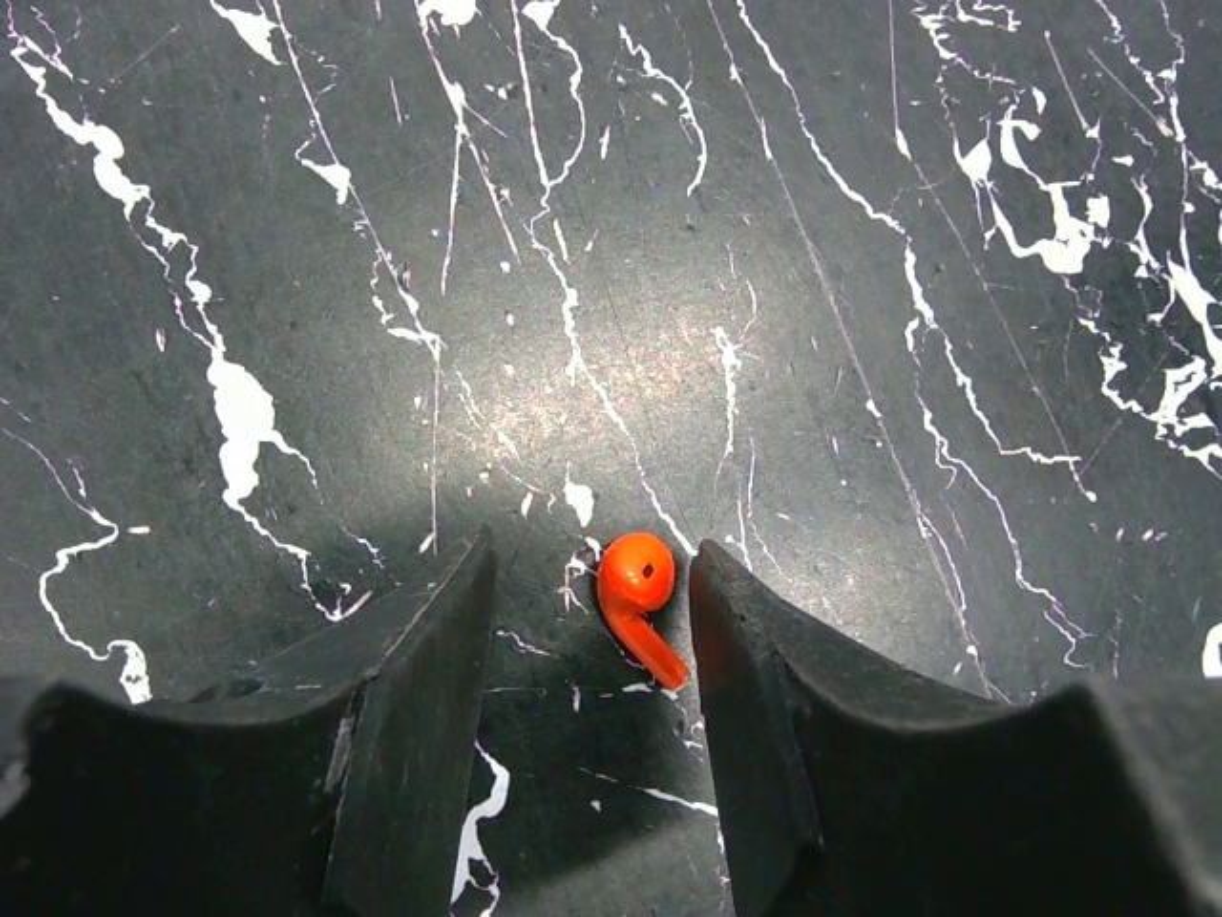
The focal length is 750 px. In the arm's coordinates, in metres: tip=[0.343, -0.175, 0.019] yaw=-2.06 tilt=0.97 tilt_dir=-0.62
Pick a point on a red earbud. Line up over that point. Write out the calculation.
Red earbud: at (638, 564)
Where the gripper would land: (583, 558)
Error right in the image ≈ 0.009 m
Error up in the image ≈ -0.001 m
Image right, in the arm's axes = (cos(yaw), sin(yaw)) = (cos(-2.06), sin(-2.06)) = (-0.470, -0.883)
Image up, in the arm's axes = (-sin(yaw), cos(yaw)) = (0.883, -0.470)
Move = error right × image right + error up × image up = 0.009 × (-0.470, -0.883) + (-0.001) × (0.883, -0.470) = (-0.005, -0.007) m
Goal = tip + move = (0.343, -0.175) + (-0.005, -0.007) = (0.338, -0.182) m
Length of the move = √((-0.005)² + (-0.007)²) = 0.009 m
Lined up to begin with (within 0.02 m)? 0.009 < 0.02, so yes
